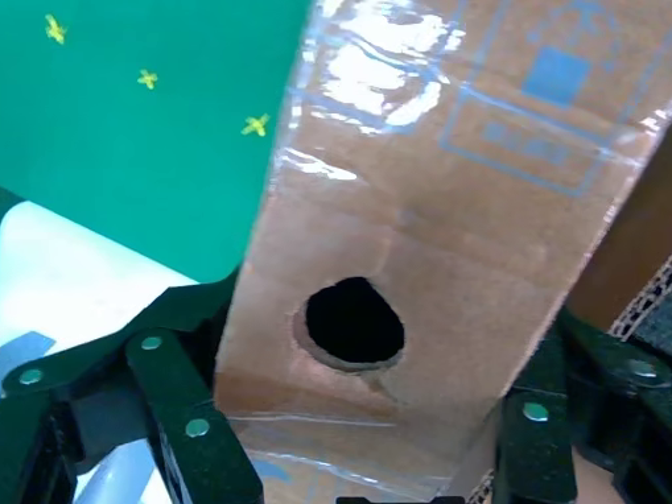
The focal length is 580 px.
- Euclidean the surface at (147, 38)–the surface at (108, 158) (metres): 0.09
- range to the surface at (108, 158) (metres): 0.36
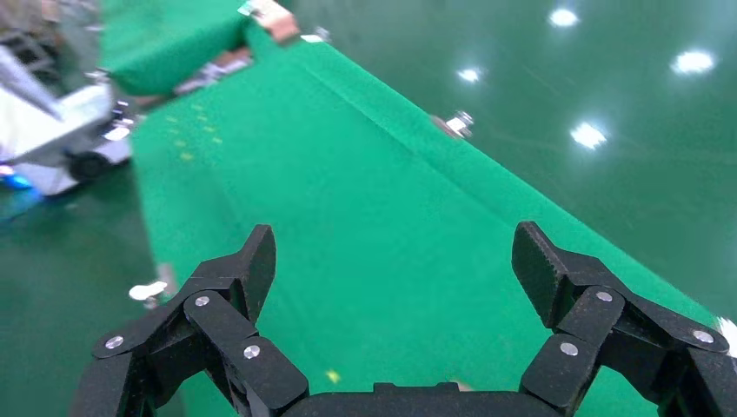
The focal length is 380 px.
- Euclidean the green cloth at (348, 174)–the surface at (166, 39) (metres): 0.96
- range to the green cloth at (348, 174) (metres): 0.66
